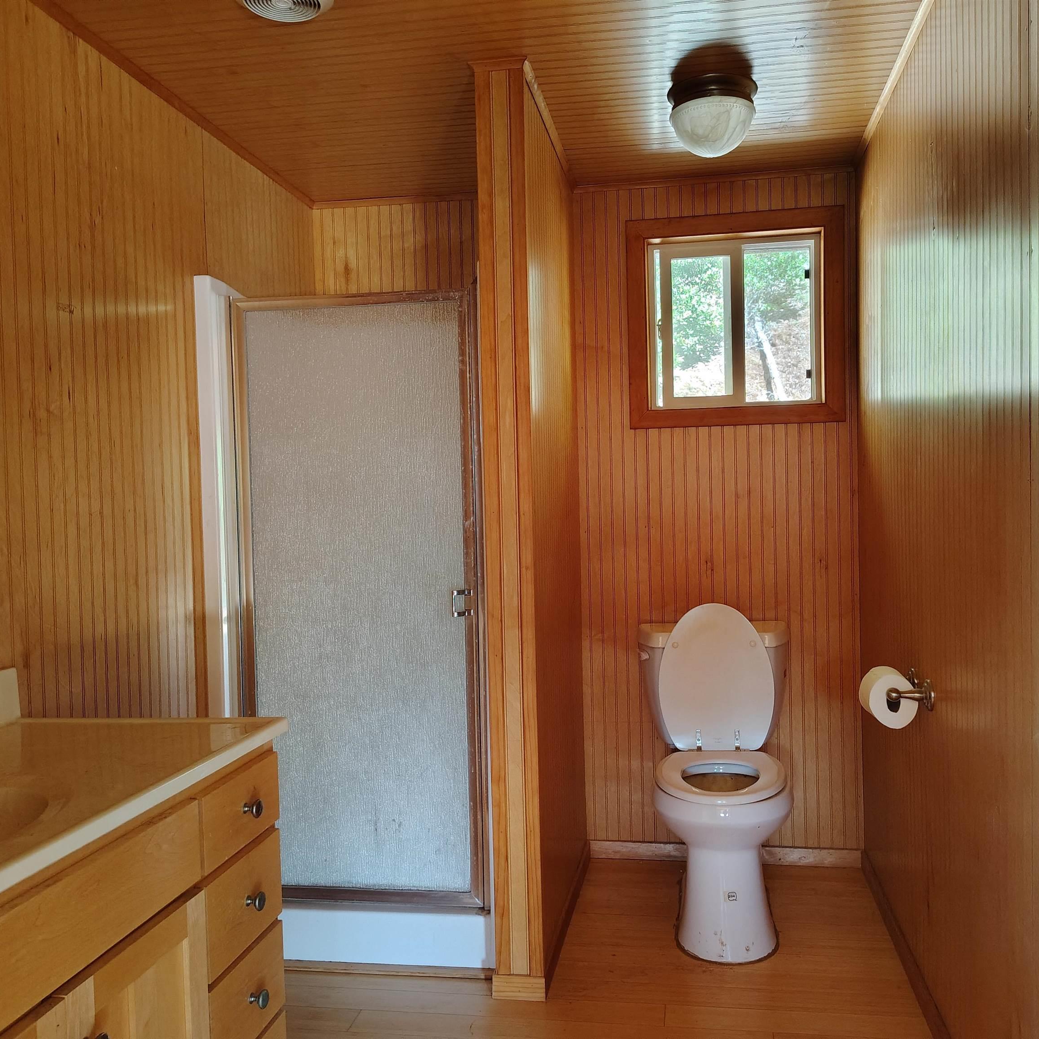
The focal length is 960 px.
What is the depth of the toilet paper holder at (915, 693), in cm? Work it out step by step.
Opposite edges: (887, 692), (934, 692)
Real span ~ 11.1 cm
Span in pixels = 934 - 887 = 47 px
Distance = focal length * real span / span in pixels = 960 * 11.1 / 47 = 226.7 cm
